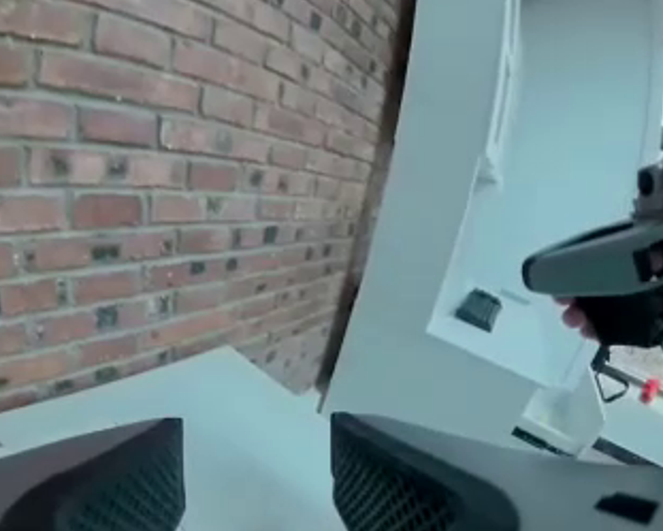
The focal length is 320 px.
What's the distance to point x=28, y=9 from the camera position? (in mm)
roughly 200 millimeters
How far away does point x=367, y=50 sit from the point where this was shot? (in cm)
roughly 78.7 centimeters
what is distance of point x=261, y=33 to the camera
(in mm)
roughly 493 millimeters
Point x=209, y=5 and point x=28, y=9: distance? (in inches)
roughly 10.6 inches
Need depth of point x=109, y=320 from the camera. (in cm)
roughly 42.3 centimeters
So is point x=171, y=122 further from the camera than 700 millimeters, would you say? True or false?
false
